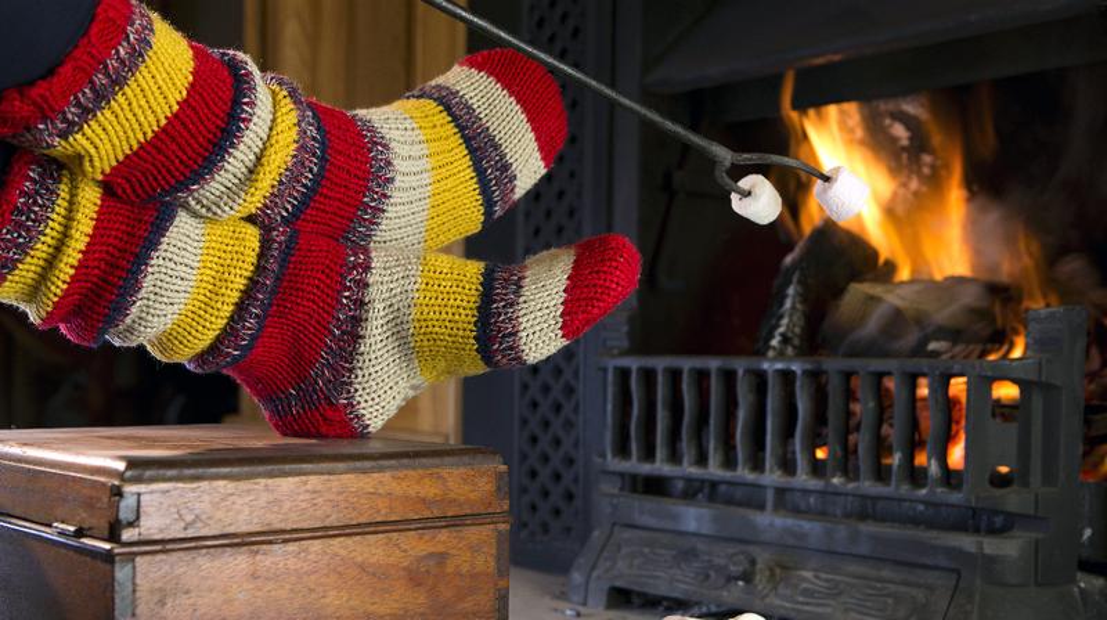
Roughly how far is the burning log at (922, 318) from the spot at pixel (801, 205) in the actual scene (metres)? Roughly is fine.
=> 0.3
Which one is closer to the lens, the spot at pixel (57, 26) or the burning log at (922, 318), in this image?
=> spot at pixel (57, 26)
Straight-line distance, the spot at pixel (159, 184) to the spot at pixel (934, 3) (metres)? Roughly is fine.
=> 0.8
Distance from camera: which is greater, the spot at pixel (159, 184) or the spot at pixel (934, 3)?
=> spot at pixel (934, 3)
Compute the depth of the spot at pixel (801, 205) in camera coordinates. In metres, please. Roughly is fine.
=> 2.0
